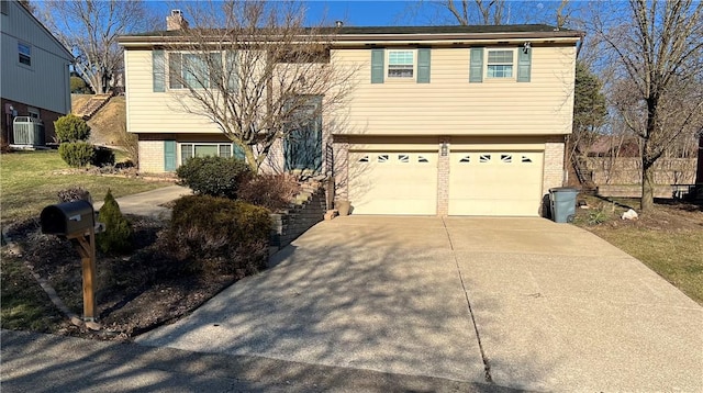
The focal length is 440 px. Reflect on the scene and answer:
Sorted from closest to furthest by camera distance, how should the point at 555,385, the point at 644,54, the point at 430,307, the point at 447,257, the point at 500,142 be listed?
1. the point at 555,385
2. the point at 430,307
3. the point at 447,257
4. the point at 644,54
5. the point at 500,142

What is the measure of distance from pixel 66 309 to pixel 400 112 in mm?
10866

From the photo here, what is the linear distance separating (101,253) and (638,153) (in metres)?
30.6

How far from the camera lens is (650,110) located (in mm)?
11891

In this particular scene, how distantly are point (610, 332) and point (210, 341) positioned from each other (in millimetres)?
4126

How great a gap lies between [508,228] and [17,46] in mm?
25025

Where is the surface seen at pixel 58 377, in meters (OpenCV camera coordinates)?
(-2.24, 1.38, 3.37)

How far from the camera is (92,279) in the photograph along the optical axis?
4.30m

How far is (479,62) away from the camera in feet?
44.6

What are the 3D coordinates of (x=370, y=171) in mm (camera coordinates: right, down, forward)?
(638, -820, 14656)

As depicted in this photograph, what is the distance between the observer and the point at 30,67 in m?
23.3

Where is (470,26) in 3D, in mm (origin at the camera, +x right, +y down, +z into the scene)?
(4017, -5721, 14883)

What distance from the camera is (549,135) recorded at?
45.0ft

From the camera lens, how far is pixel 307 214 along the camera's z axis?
1085cm

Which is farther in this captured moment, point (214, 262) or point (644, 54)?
point (644, 54)

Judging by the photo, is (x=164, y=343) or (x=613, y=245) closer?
(x=164, y=343)

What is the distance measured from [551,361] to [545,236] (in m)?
6.75

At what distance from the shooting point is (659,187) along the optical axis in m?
22.7

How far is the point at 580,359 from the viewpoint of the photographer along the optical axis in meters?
4.06

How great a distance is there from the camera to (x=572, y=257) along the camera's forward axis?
8109 millimetres

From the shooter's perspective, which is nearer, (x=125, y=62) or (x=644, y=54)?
(x=644, y=54)

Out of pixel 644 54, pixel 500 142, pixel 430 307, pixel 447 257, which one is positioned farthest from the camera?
pixel 500 142

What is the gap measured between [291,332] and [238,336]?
522 millimetres
